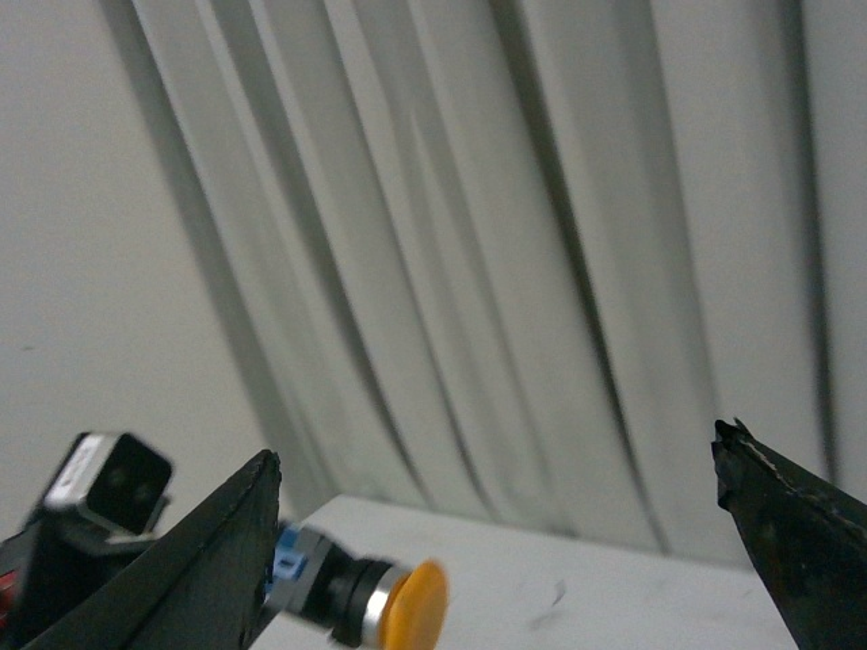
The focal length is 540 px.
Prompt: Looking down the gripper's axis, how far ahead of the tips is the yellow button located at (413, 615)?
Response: Roughly 4.6 cm.

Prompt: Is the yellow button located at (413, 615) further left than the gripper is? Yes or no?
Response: Yes.

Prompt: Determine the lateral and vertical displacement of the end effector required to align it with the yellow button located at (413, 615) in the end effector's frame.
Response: Left: 1.6 cm and down: 12.4 cm.

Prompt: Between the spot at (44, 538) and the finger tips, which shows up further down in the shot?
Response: The spot at (44, 538).

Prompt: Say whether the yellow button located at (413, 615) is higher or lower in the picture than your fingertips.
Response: Lower.

